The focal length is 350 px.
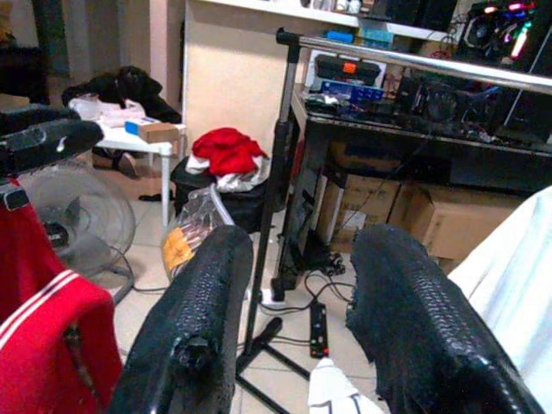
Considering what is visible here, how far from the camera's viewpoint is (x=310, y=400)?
931 millimetres

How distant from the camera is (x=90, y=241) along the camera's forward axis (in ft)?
3.468

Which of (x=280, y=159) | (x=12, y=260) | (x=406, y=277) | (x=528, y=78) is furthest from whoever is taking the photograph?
(x=280, y=159)

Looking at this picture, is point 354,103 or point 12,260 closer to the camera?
point 12,260

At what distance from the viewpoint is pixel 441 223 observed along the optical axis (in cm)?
122.2

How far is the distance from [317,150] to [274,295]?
0.511 metres

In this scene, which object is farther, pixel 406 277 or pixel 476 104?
pixel 476 104

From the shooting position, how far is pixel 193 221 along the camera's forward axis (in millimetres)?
1330

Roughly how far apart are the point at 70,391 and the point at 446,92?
4.298 ft

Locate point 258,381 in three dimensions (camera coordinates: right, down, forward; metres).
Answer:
(-0.048, 0.502, 0.974)

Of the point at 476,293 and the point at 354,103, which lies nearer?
the point at 476,293

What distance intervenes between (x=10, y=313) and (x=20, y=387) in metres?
0.066

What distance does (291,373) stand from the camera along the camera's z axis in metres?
1.005

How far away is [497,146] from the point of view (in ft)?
3.460

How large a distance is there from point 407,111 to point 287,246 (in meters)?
0.643

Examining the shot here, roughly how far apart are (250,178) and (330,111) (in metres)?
0.556

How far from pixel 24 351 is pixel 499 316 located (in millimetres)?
577

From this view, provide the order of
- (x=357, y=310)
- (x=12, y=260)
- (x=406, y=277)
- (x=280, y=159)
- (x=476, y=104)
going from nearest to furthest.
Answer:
(x=406, y=277) → (x=357, y=310) → (x=12, y=260) → (x=280, y=159) → (x=476, y=104)

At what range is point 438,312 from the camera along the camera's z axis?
6.2 centimetres

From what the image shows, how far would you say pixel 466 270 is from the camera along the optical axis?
0.469m

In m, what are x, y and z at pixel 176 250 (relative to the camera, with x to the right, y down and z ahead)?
(-0.355, 0.168, 1.244)

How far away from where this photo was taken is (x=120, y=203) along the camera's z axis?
3.501 ft

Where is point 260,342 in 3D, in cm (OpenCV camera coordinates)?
(-4.7, 42.4, 105.5)
